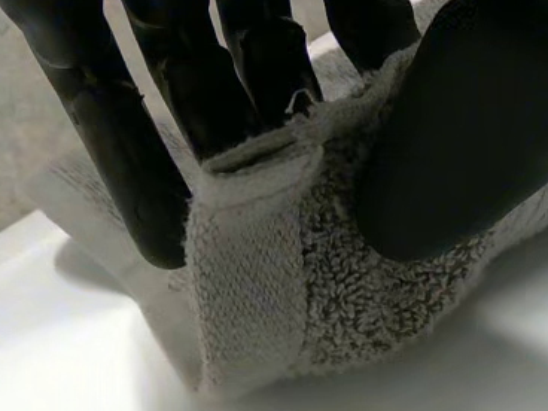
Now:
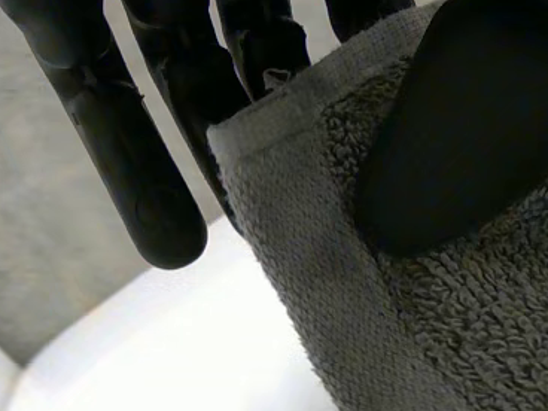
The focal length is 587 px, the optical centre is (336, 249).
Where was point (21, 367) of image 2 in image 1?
out of view
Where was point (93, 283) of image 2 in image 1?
out of view
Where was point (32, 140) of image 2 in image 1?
out of view
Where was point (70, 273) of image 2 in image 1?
out of view
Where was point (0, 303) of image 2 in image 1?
out of view
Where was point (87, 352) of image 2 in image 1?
out of view
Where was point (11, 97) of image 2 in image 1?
out of view
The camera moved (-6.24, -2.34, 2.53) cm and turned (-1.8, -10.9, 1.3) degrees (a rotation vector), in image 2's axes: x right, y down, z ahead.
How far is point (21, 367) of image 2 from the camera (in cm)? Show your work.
Match in image 1: out of view, so can't triangulate
Estimated depth ≈ 57.6 cm
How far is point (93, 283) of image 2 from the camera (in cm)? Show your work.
Match in image 1: out of view, so can't triangulate
Estimated depth ≈ 58.4 cm
